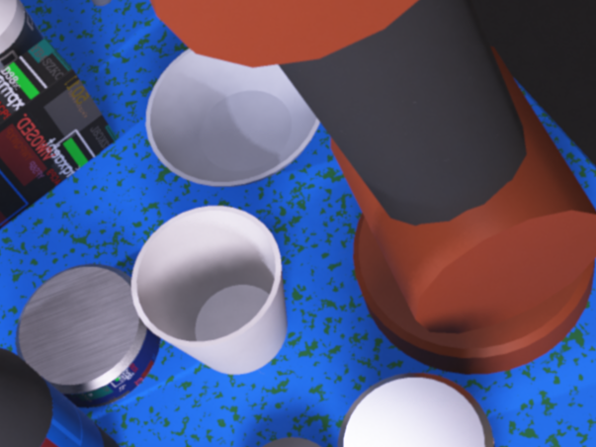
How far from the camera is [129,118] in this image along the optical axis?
0.801m

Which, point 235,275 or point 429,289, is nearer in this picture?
point 429,289

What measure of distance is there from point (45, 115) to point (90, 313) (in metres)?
0.134

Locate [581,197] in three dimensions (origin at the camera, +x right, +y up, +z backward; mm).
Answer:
(138, 13, -562)

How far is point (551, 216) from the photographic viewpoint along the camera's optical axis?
54.2cm

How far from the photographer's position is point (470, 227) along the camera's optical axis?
1.778 feet

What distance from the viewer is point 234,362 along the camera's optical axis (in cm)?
66.4

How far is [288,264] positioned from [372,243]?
0.224ft

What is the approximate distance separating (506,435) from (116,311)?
24.0cm

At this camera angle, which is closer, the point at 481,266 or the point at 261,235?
the point at 481,266

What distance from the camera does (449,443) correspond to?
21.19 inches

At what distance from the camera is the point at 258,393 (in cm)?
68.7

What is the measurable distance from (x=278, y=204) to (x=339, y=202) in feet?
0.132

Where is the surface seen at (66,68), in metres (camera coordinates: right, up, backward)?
(-0.146, 0.097, -0.721)

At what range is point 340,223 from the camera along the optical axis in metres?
0.729

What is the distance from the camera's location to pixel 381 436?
1.792 ft
